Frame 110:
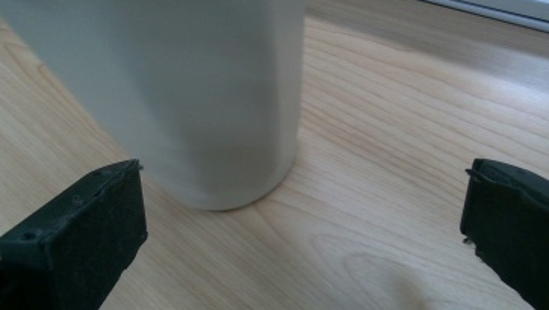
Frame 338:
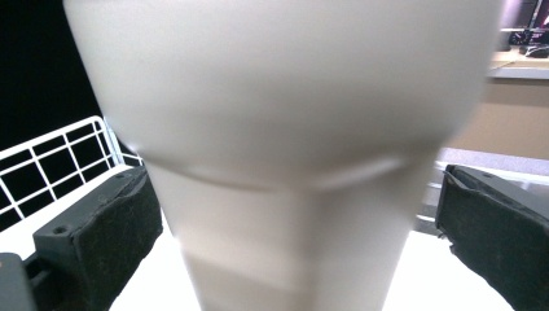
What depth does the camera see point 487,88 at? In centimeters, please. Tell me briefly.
Roughly 119.5 cm.
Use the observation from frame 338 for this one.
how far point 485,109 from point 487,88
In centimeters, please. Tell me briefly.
Around 9.3 cm, point to point.
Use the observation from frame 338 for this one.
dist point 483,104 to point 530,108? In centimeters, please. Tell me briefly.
About 16.4 cm.
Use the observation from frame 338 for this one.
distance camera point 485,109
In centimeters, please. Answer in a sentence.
It's about 123.4 cm away.
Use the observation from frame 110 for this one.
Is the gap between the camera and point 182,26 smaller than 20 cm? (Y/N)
Y
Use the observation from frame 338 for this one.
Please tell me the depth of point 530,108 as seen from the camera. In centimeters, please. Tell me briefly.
Maybe 116.8 cm.
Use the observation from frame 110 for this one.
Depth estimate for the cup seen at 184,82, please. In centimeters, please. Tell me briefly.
8.2 cm, roughly.
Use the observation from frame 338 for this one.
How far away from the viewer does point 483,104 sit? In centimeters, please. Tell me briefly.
Depth: 122.5 cm.
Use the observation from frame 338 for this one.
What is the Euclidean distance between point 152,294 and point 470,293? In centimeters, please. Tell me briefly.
Somewhere around 16.6 cm.
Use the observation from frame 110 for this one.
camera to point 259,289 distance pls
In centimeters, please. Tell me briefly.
Roughly 12.5 cm.
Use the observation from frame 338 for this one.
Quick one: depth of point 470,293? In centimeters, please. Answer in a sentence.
The camera is 14.2 cm from point 470,293.
